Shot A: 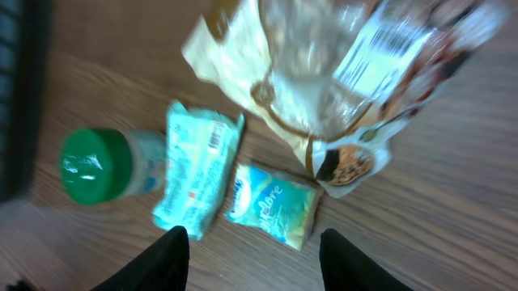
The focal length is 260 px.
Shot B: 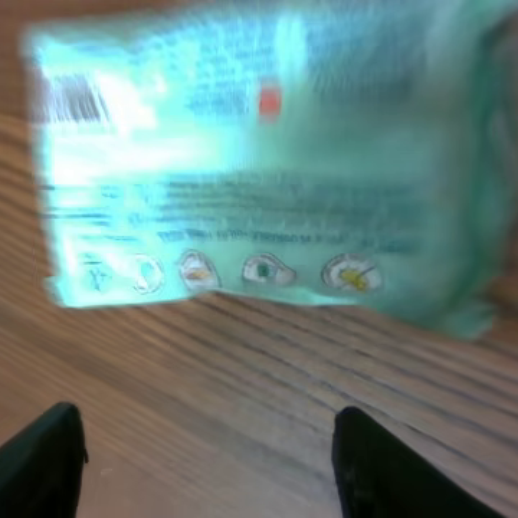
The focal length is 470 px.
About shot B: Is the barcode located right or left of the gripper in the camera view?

left

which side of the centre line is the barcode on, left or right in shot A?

right

